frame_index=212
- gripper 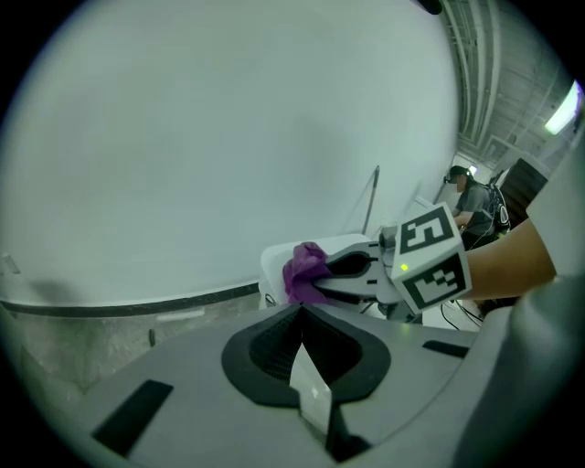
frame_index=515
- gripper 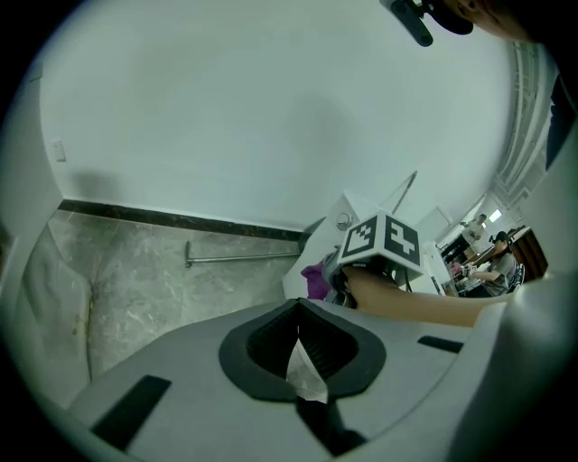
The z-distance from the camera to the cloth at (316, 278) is 0.338 m.
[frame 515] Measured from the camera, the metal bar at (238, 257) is 0.655 m away.
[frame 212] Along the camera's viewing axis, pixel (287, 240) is 0.713 m out.
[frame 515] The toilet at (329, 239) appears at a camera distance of 0.409 m.
